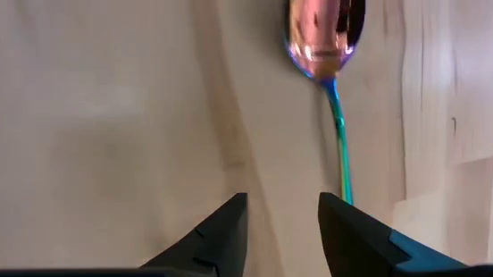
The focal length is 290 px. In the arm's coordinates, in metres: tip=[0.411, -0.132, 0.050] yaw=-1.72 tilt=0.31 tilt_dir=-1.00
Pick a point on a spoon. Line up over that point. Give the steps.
Spoon: pixel (322, 21)
Spot straight below the gripper: (260, 179)
Offset right in the image ≈ 0.027 m
Offset up in the image ≈ 0.080 m
Image right, in the arm's axes = (cos(yaw), sin(yaw)) = (cos(-1.72), sin(-1.72)) = (-0.149, -0.989)
Image up, in the arm's axes = (-sin(yaw), cos(yaw)) = (0.989, -0.149)
Move = offset right × image right + offset up × image up = 0.027 × (-0.149, -0.989) + 0.080 × (0.989, -0.149) = (0.075, -0.039) m
Target = tip + move = (0.411, -0.132) + (0.075, -0.039) = (0.486, -0.171) m
Distance to move = √(0.075² + (-0.039)²) = 0.085 m
Lined up before moving (within 0.02 m)? 0.085 ≥ 0.02, so no
